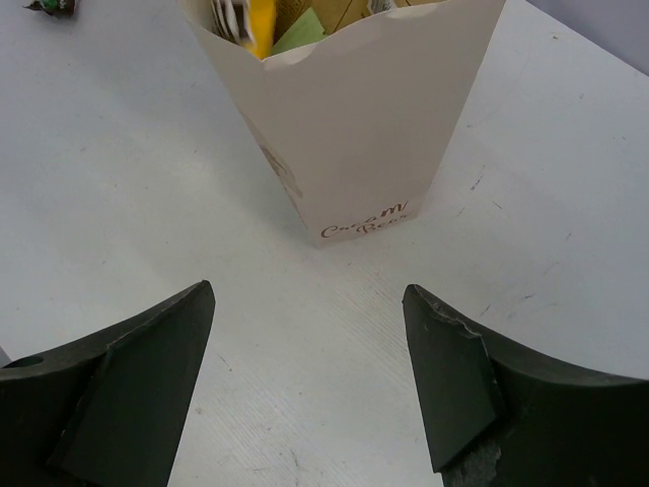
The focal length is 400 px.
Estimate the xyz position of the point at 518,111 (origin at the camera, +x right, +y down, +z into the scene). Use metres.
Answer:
(0.217, -0.154, 0.440)

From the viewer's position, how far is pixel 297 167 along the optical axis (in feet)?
0.791

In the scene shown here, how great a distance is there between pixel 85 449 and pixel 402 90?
197 millimetres

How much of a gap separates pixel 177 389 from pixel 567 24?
571 mm

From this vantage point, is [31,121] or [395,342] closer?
[395,342]

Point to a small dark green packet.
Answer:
(51, 5)

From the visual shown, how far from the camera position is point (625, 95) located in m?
0.436

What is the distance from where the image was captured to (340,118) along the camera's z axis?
0.209m

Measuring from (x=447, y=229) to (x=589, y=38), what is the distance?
11.59 inches

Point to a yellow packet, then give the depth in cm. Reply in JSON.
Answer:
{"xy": [262, 22], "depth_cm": 20.0}

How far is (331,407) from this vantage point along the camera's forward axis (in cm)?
37.6

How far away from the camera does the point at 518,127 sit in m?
0.435

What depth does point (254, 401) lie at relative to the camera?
38.2 cm

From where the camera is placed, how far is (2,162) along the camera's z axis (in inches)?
18.48

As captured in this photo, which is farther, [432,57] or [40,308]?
[40,308]

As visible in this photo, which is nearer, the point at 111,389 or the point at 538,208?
the point at 111,389

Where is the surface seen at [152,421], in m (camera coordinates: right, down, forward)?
(-0.043, 0.043, 0.098)

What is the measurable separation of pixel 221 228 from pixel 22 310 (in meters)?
0.230

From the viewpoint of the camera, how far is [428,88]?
210 millimetres
